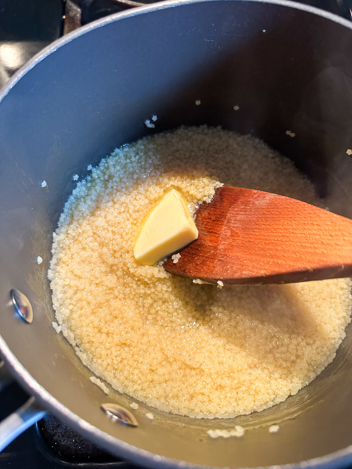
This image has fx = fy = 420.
I need the width of the butter near [165, 229]. [cm] Answer in a sentence. It's about 2.4 cm across.
What's the physical length of the pot rivet near [22, 305]? [cm] Tell me briefly. About 1.6 cm, I think.
What's the depth to the butter near [165, 229]? [cm] Tell me briefly. Approximately 20.4 cm.
